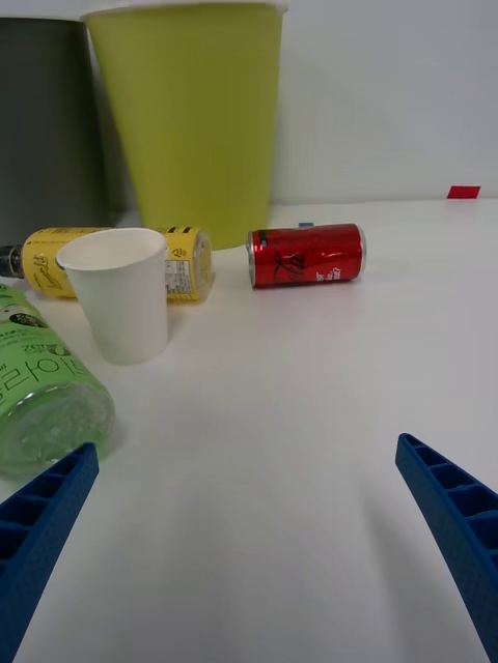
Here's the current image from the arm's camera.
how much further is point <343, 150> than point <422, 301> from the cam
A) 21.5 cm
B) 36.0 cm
A)
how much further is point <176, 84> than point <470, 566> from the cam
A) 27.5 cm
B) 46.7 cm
A)
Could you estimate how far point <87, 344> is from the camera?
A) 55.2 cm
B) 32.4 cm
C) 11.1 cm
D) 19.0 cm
B)
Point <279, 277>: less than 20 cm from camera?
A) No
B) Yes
A)
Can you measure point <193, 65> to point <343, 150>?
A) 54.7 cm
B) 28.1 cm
B)
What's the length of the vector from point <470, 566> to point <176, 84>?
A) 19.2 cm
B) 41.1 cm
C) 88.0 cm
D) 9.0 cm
B)
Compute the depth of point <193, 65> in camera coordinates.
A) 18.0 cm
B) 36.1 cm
B)
